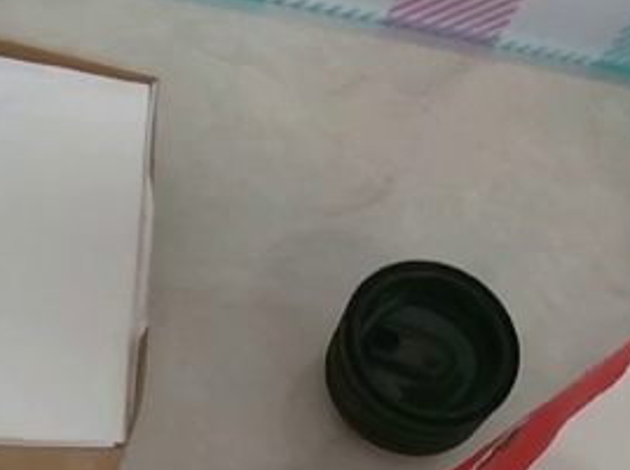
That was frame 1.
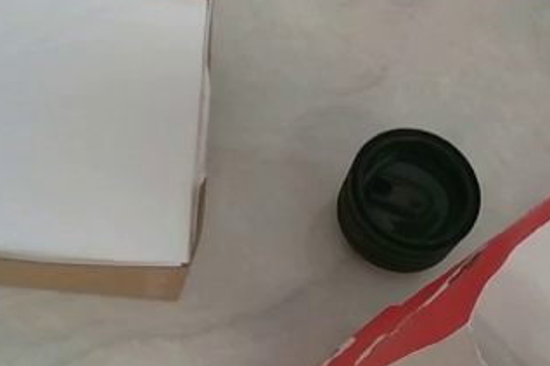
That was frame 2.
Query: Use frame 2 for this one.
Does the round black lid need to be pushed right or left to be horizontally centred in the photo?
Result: Left
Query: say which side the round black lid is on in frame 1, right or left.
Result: Right
